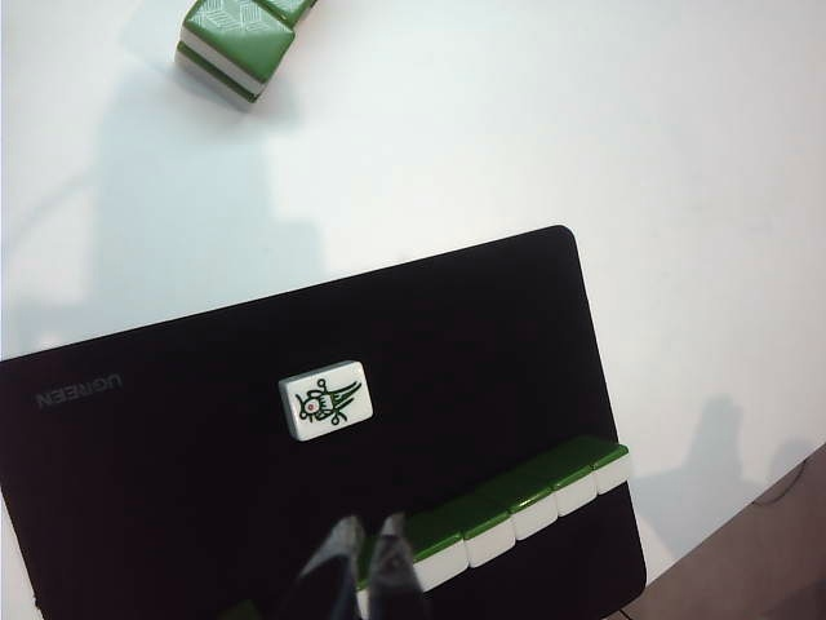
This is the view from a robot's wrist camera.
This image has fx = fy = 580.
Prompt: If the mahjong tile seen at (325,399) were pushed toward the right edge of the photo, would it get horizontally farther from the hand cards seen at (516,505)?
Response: no

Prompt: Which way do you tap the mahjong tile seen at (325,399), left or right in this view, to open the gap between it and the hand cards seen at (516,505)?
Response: left

